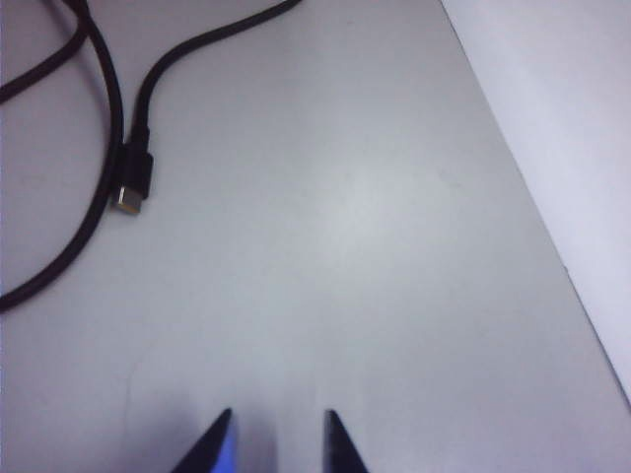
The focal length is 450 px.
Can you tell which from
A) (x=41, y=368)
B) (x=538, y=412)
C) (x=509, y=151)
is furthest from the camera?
(x=509, y=151)

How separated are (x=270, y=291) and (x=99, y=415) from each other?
0.189 ft

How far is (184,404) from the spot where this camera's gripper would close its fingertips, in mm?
42

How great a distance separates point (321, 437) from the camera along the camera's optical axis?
0.13m

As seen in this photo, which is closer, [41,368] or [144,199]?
[41,368]

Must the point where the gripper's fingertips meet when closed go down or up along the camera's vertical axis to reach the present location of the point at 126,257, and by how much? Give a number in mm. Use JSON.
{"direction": "up", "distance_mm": 32}

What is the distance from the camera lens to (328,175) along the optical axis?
0.568 ft

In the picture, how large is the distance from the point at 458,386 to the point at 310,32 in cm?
16.9

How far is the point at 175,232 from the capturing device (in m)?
0.15

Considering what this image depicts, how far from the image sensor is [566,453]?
0.14m

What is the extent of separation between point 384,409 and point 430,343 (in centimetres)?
2.7

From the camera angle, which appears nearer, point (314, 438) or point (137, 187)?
point (314, 438)

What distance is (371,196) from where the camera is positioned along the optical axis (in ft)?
0.56

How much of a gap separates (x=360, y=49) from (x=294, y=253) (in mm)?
116

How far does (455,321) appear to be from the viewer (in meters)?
0.15

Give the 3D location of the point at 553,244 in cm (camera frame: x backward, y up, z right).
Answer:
(-17.9, -0.3, 9.1)

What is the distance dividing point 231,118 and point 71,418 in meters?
0.12

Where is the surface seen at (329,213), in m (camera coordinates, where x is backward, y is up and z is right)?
(-0.165, 0.009, 0.002)

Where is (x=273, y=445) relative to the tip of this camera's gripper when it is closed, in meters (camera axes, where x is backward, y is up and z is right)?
(-0.028, -0.019, -0.005)

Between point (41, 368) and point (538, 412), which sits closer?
point (41, 368)

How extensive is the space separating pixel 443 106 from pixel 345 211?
0.261ft

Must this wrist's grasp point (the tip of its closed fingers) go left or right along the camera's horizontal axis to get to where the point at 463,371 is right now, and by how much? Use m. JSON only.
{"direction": "right", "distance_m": 0.054}

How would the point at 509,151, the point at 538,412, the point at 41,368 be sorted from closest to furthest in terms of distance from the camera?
the point at 41,368 → the point at 538,412 → the point at 509,151

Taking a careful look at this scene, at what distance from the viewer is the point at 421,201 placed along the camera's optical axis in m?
0.18

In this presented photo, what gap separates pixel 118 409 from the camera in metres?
0.12

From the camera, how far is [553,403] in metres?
0.15

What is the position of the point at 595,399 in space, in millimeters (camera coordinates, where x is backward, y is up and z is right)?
(-149, -54, 91)
